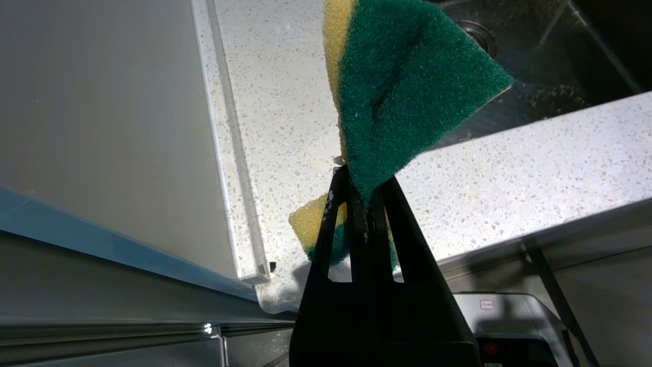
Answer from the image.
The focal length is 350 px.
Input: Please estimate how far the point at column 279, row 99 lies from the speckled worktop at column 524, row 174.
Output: Around 25.2 cm.
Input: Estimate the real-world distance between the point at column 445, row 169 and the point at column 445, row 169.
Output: Around 0.1 cm.
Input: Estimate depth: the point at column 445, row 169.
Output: Around 32.8 cm.
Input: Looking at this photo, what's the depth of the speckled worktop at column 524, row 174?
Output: Around 32.3 cm.
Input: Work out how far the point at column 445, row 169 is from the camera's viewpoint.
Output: Around 32.7 cm.
